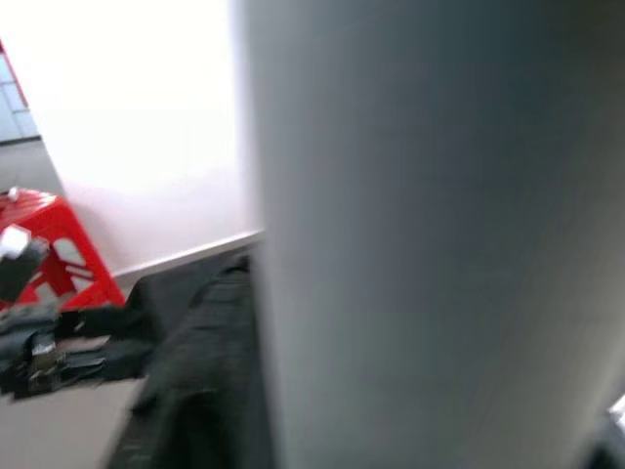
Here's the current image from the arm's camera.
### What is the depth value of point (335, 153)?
6.4cm

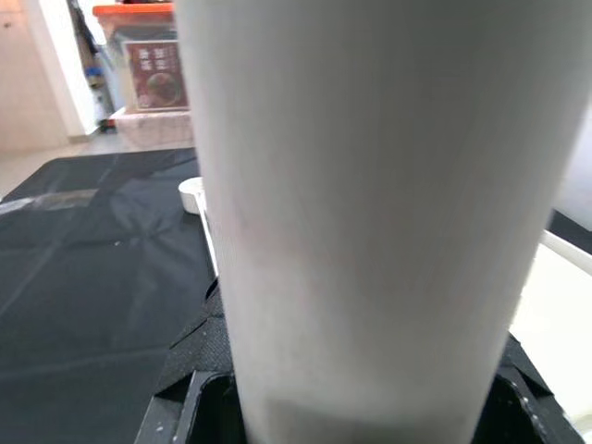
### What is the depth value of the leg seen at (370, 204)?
4.5cm

